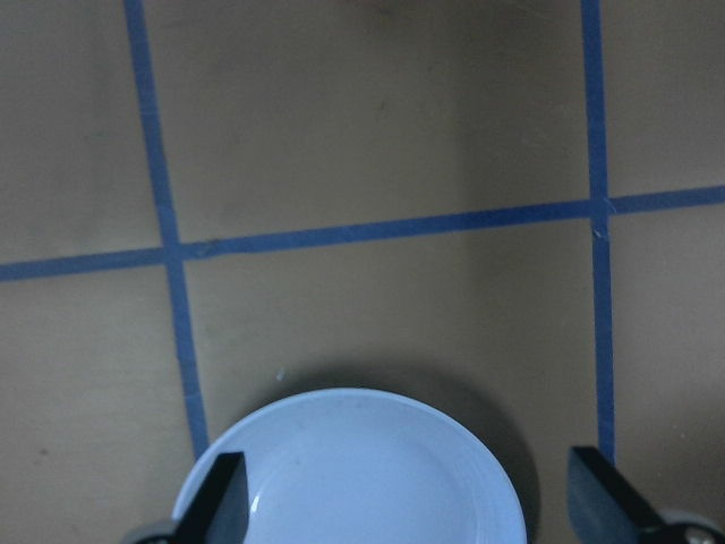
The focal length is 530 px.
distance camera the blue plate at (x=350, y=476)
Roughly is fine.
Estimated at 31 centimeters.
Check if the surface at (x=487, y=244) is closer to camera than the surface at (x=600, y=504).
no
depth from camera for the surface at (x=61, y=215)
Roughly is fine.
It's roughly 29 centimeters from the lens.
